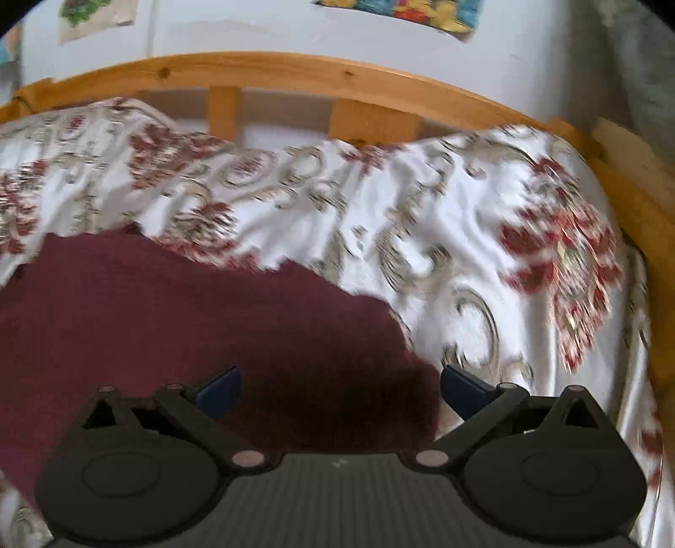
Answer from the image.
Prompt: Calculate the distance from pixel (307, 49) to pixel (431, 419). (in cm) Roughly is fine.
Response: Estimated: 50 cm.

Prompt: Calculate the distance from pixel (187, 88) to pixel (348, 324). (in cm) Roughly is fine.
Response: Estimated: 46 cm.

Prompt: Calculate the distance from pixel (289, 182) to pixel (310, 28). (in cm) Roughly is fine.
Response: Estimated: 27 cm.

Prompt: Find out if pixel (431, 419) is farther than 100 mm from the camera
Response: Yes

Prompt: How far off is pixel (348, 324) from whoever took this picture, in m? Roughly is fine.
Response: 0.21 m or so.

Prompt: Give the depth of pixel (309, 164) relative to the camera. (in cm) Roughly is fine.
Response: Somewhere near 36 cm.

